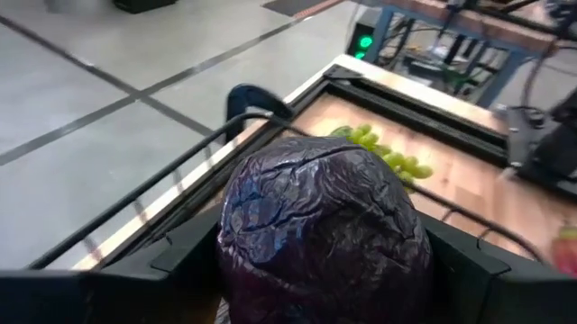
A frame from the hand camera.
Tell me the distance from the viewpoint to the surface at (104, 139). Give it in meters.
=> approx. 1.53 m
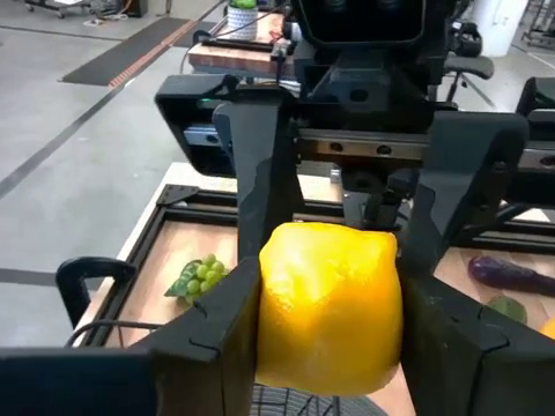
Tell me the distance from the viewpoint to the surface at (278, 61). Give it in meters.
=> approx. 1.49 m
